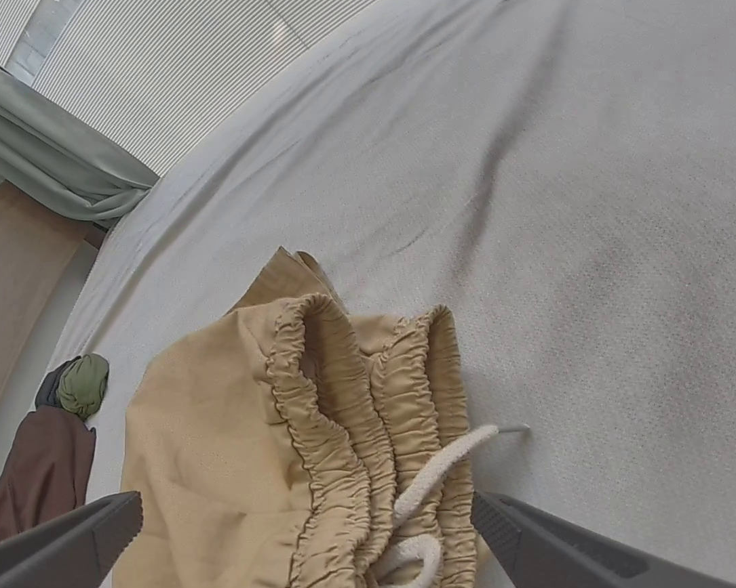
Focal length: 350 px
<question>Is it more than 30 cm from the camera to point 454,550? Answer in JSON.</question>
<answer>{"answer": false}</answer>
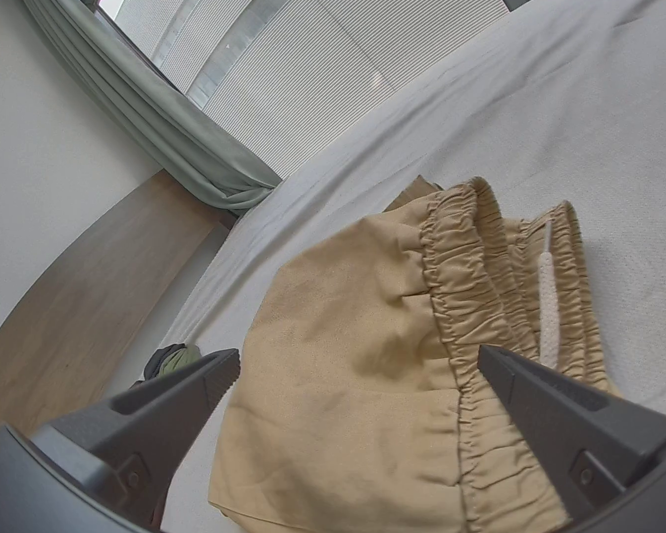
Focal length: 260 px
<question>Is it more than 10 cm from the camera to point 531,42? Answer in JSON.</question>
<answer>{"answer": true}</answer>
